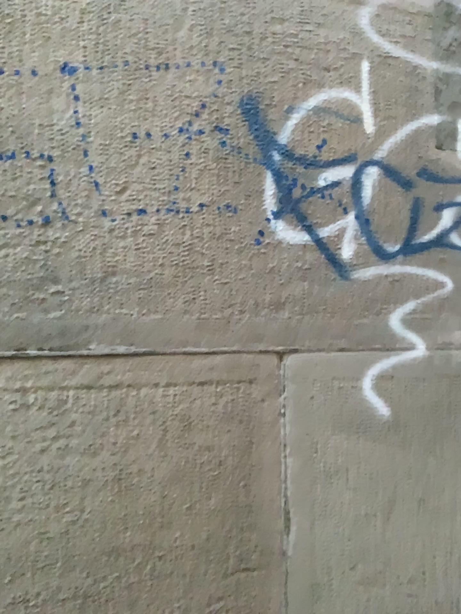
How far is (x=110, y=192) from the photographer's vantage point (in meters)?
1.06

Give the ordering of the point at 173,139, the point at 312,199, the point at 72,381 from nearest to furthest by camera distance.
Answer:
the point at 72,381 → the point at 173,139 → the point at 312,199

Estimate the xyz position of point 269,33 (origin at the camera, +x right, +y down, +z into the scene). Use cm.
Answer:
(9, -61, 116)

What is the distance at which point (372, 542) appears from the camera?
1.18 metres

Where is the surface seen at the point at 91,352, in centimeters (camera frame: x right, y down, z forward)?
(-28, 11, 104)

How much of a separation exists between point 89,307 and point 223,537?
57 centimetres

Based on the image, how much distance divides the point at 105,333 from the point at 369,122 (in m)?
0.79

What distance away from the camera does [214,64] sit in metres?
1.13

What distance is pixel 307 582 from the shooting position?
3.77 ft

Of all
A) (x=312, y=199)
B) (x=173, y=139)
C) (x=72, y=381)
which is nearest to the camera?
(x=72, y=381)

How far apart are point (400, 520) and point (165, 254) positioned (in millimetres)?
836

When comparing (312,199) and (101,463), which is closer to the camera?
(101,463)

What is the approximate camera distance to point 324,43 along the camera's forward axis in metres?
1.20

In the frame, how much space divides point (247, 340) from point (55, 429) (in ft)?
1.44

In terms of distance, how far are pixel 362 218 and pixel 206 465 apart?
67 cm

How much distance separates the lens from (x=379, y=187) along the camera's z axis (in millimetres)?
1219

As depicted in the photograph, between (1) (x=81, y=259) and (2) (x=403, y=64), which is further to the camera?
(2) (x=403, y=64)

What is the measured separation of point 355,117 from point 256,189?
1.01 feet

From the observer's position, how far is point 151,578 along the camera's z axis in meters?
1.05

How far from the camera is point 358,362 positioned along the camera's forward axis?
1.19 meters

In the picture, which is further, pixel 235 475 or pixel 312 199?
pixel 312 199

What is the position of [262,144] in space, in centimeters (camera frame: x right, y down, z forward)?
(7, -36, 115)

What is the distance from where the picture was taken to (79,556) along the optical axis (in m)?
1.01
